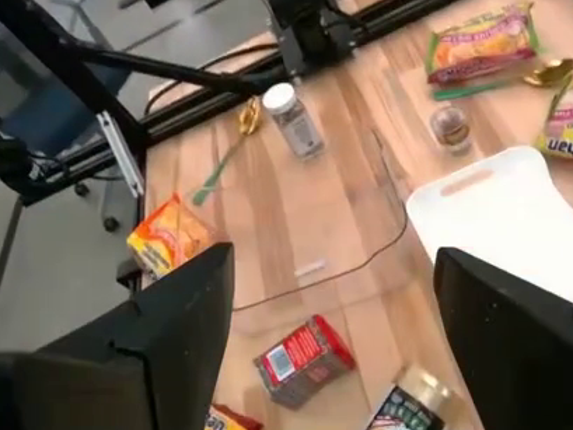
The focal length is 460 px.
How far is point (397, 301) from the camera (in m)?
0.49
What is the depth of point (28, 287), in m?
2.06
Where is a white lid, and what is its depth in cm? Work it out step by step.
Location: (280, 98)
Edges: (268, 109), (292, 85)
Size in pixels = √((292 − 268)² + (109 − 85)²) = 34 px
Actual size ≈ 4.5 cm
Depth = focal length × actual size ÷ size in pixels = 460 × 4.5 ÷ 34 = 60.9 cm
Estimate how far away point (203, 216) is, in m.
0.68
